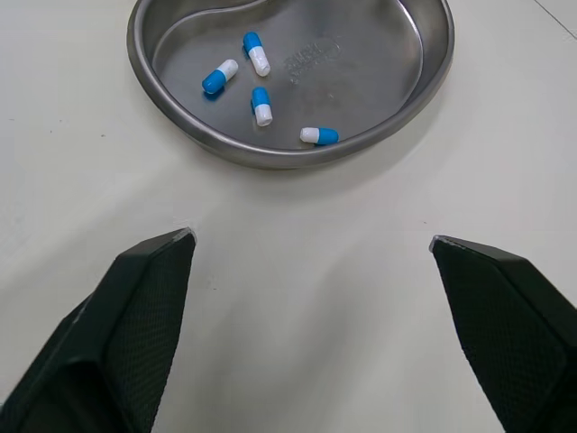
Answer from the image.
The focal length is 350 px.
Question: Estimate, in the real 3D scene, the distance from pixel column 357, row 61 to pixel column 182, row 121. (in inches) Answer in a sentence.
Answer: From pixel column 357, row 61 to pixel column 182, row 121 it is 4.4 inches.

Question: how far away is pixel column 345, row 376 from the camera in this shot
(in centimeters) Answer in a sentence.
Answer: In camera coordinates, pixel column 345, row 376 has a depth of 13.9 centimeters.

